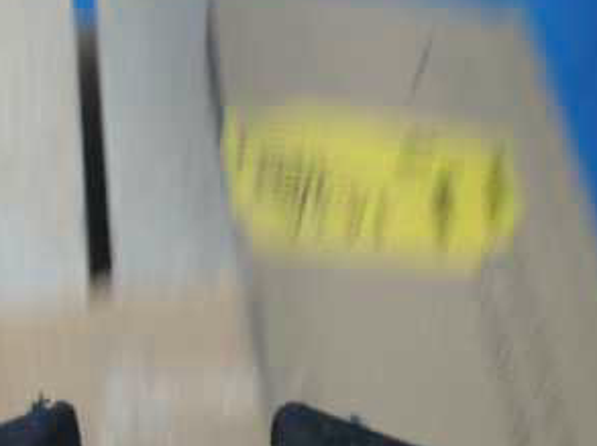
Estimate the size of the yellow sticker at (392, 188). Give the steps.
Actual span ≈ 6.0 cm
Opposite edges: (228, 174), (520, 200)
Span in pixels = √((520 − 228)² + (200 − 174)²) = 293 px
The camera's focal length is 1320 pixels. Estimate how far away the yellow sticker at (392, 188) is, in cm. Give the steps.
Depth = focal length × actual span ÷ span in pixels = 1320 × 6.0 ÷ 293 = 27.0 cm
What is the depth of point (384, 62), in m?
0.284
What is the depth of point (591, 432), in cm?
23.6
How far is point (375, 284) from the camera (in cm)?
24.8
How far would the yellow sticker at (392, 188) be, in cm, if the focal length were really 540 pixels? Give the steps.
Depth = focal length × actual span ÷ span in pixels = 540 × 6.0 ÷ 293 = 11.1 cm
